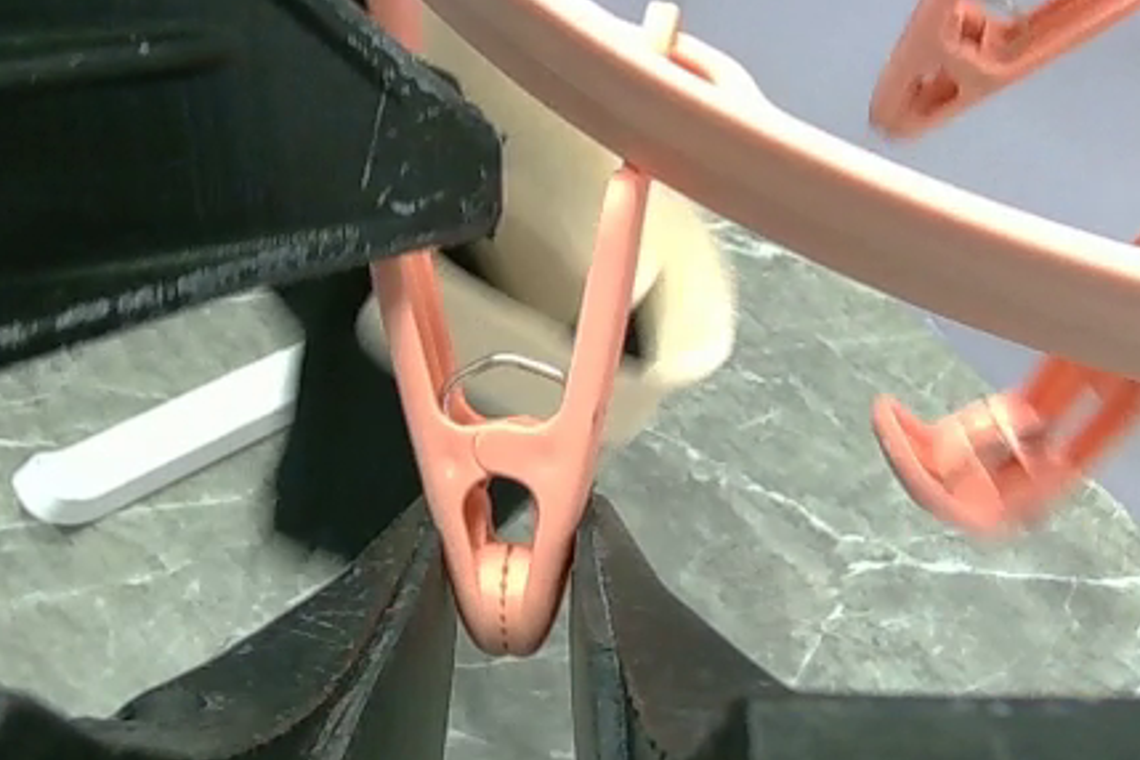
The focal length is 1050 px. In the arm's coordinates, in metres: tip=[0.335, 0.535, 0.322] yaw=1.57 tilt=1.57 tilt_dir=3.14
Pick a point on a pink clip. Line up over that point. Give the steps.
Pink clip: pixel (957, 54)
Going straight down, the gripper lands at: (511, 517)
Gap right in the picture ≈ 0.078 m
Gap up in the picture ≈ 0.090 m
Picture right, in the arm's axes = (cos(yaw), sin(yaw)) = (cos(1.57), sin(1.57)) = (0.001, 1.000)
Picture up, in the arm's axes = (-sin(yaw), cos(yaw)) = (-1.000, 0.001)
Move = gap right × picture right + gap up × picture up = 0.078 × (0.001, 1.000) + 0.090 × (-1.000, 0.001) = (-0.090, 0.078) m
Target = tip + move = (0.335, 0.535) + (-0.090, 0.078) = (0.245, 0.613) m
Length of the move = √((-0.090)² + 0.078²) = 0.119 m
Lined up to begin with (within 0.02 m)? 0.119 ≥ 0.02, so no
